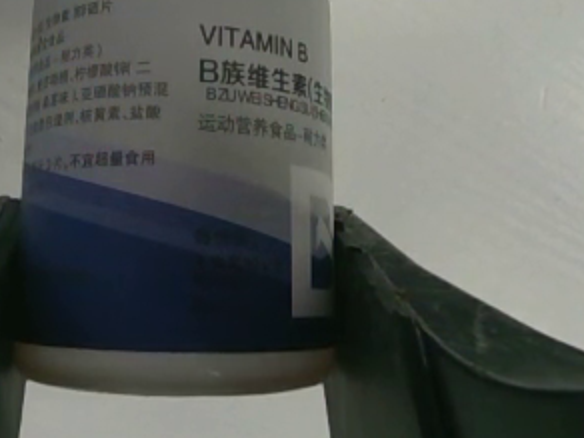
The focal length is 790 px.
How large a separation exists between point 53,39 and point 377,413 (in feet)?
0.221

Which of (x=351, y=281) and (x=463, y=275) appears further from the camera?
(x=463, y=275)

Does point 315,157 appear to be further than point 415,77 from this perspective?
No

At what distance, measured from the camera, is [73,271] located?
105 millimetres

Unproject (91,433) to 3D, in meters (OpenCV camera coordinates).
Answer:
(-0.064, 0.067, 0.253)

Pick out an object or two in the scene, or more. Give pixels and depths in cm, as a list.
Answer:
- bottle [181,155]: 10.4 cm

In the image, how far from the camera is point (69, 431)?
25.0 cm

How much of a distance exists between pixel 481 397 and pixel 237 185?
0.160ft

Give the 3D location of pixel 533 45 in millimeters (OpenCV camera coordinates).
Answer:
(62, -45, 208)

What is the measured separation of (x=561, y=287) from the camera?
10.14 inches

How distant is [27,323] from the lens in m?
0.113

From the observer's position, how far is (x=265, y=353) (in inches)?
4.18

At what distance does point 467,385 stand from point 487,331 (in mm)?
20

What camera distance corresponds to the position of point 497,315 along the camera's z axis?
0.096 meters

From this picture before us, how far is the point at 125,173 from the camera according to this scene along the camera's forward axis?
104mm

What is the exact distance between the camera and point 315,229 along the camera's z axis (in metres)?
0.114

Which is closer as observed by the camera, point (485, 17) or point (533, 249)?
point (485, 17)

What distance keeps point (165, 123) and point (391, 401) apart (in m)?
0.044
